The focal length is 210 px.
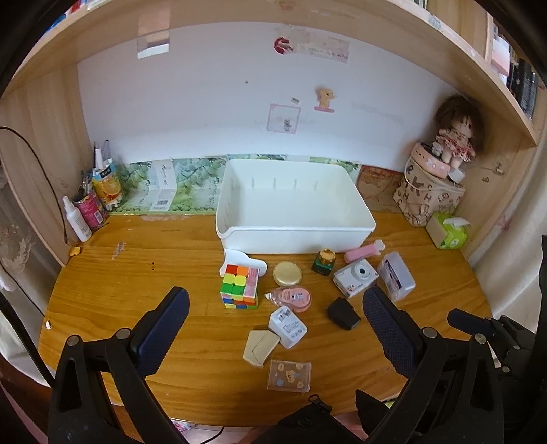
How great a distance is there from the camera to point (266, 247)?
40.2cm

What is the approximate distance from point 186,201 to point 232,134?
0.697 ft

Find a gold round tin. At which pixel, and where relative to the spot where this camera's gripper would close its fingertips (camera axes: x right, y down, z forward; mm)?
[286,273], offset (23, 48, 249)

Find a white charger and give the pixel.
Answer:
(287, 327)

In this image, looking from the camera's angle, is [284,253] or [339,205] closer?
[284,253]

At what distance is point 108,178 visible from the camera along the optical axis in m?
0.410

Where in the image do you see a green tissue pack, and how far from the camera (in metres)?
[448,231], 0.443 metres

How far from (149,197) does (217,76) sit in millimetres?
372

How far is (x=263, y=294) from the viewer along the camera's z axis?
36.3 cm

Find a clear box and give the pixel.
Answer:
[396,276]

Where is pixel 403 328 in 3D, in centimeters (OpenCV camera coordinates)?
(5.3, 4.1, 6.7)

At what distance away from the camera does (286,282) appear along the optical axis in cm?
36.7

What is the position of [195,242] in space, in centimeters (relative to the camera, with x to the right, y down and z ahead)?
(-16.9, 3.0, 43.0)

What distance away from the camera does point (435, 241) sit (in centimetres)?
48.4

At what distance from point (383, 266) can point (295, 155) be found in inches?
13.48

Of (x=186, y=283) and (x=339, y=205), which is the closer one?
(x=186, y=283)

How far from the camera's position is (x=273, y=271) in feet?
1.253

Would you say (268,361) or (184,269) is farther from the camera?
(184,269)

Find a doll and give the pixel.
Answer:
(456,132)

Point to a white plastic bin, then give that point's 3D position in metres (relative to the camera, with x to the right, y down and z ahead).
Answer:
[294, 236], at (0.037, 0.014, 0.378)

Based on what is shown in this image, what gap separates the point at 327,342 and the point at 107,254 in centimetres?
49.6

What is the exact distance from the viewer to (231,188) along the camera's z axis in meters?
0.539

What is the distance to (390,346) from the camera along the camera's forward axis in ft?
0.235
